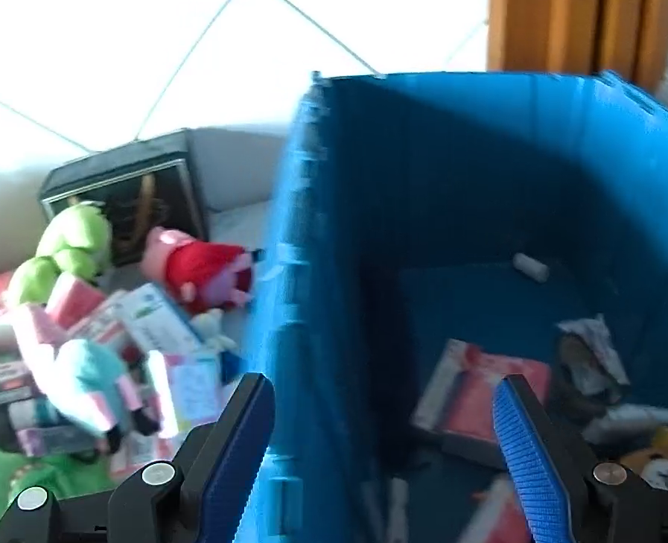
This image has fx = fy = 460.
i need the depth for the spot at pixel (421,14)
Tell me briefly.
Seen from the camera, the spot at pixel (421,14) lies at a depth of 30.2 in.
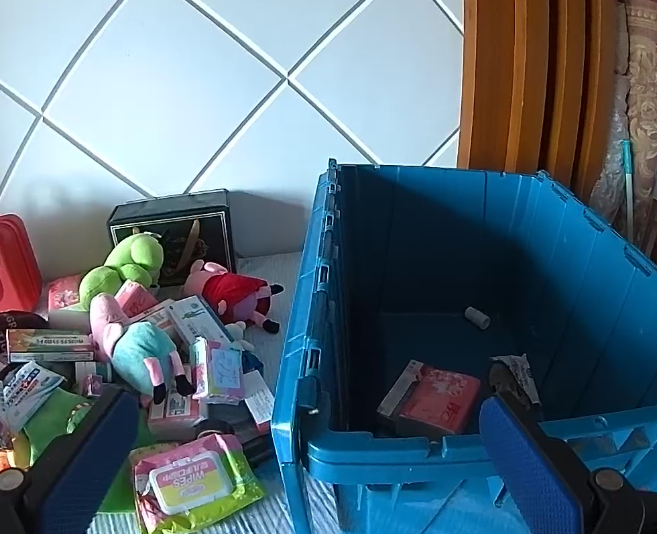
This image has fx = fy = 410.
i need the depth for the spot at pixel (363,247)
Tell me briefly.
Seen from the camera, the spot at pixel (363,247) lies at a depth of 29.4 in.
